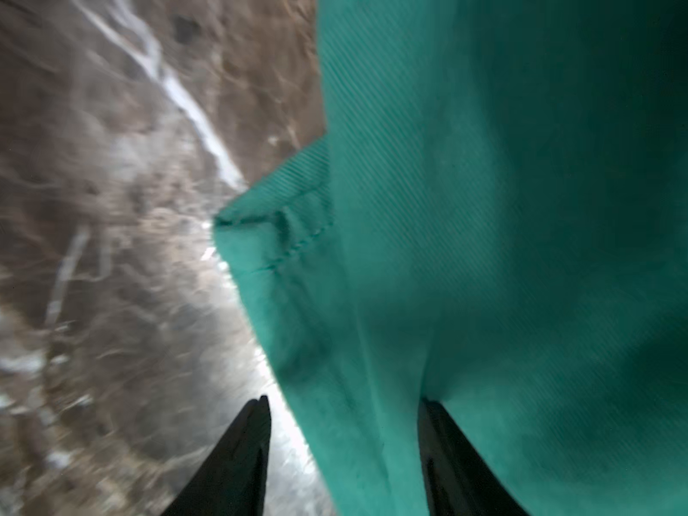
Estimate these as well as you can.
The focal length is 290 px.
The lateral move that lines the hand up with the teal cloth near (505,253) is 5 centimetres right.
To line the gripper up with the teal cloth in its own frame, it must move 5 centimetres up.
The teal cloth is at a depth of 9 centimetres.
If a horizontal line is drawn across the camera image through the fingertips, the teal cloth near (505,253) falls above it.
